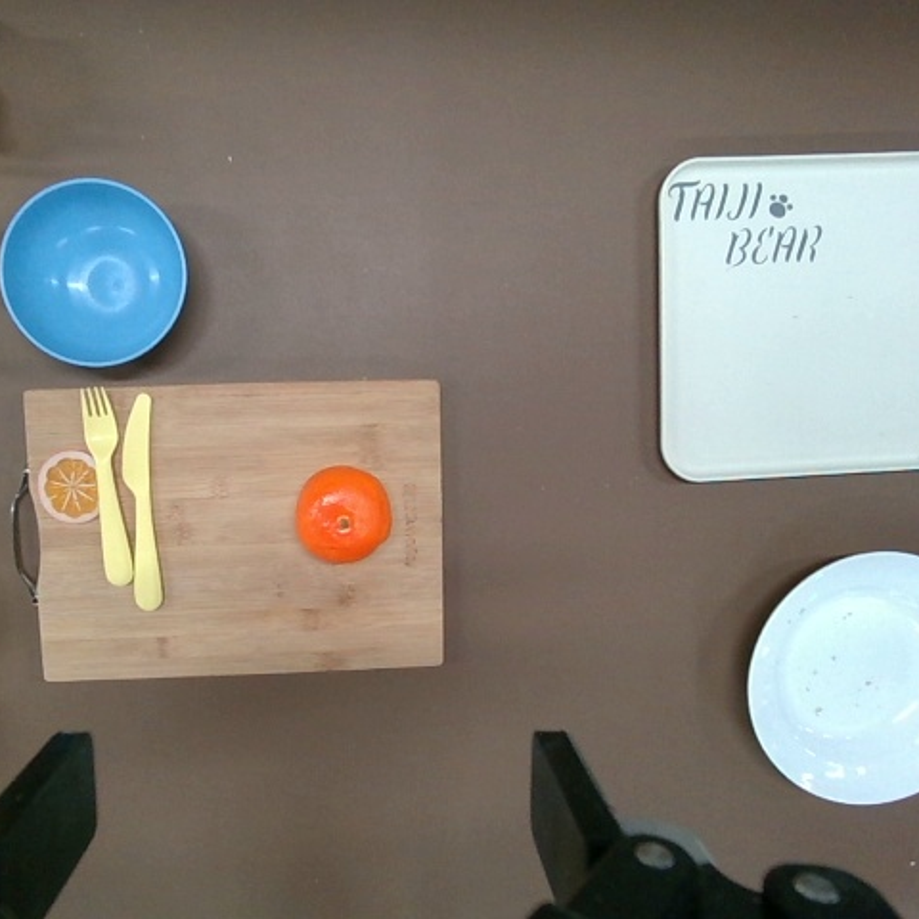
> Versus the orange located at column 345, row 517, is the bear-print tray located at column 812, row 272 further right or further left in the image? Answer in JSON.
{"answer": "right"}
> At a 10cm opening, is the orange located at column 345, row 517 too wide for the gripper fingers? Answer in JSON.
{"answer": false}
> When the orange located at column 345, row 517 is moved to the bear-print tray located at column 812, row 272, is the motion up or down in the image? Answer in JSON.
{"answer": "up"}
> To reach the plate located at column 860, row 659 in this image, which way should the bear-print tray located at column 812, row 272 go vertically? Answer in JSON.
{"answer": "down"}
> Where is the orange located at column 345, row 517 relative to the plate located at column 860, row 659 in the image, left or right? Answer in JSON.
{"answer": "left"}
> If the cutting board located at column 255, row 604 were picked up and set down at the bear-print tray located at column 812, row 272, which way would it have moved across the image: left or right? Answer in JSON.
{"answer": "right"}
